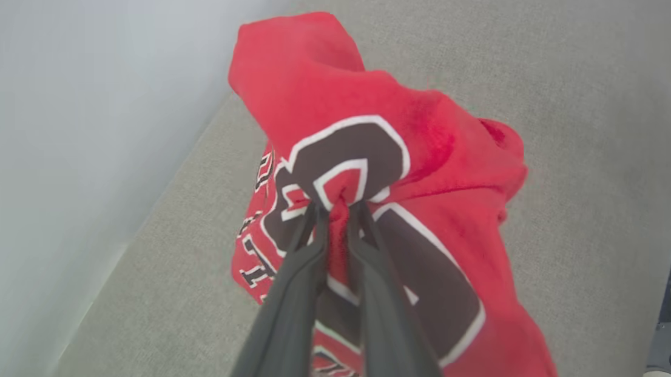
> Is the point at (576, 319) farther from the camera than the point at (619, 126)?
No.
> Verify: the point at (48, 123) has smaller depth from the camera than the point at (150, 88).
Yes.
> Please tell me the depth of the point at (625, 112) as seen from the camera. (in cm) Round it.
30 centimetres.
